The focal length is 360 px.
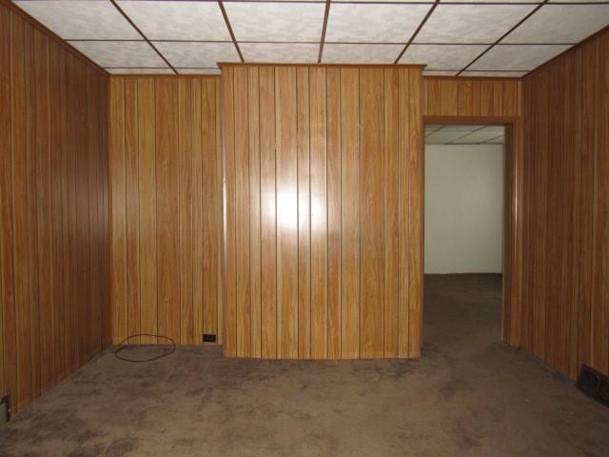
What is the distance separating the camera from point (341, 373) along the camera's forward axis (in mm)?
3068

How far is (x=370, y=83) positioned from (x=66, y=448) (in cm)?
347

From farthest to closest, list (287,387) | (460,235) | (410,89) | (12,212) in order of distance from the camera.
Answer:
(460,235) > (410,89) > (287,387) > (12,212)

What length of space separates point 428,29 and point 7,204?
3.11m

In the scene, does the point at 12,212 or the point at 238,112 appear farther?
the point at 238,112

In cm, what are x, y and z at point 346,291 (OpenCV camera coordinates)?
(39, 59, 336)

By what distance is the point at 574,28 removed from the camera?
2580 mm

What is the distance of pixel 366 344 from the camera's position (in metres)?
3.37

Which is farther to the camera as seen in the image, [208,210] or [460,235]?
[460,235]

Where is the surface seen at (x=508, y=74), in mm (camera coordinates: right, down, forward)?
(1976, -1488, 3516)

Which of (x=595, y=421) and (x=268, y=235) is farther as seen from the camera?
(x=268, y=235)

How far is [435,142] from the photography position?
7441 mm

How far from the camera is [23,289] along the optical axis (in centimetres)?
248

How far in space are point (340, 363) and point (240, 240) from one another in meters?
1.44

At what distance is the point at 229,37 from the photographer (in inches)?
109

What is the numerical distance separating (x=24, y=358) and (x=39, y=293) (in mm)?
443

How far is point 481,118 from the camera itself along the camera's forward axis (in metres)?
3.63

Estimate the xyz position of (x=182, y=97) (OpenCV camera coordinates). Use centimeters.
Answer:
(-122, -131, 362)

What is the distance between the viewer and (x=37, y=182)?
262 centimetres

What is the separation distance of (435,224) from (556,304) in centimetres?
465

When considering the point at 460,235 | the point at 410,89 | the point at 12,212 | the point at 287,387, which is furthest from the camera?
the point at 460,235

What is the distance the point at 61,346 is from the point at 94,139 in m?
1.83

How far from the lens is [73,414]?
8.00ft
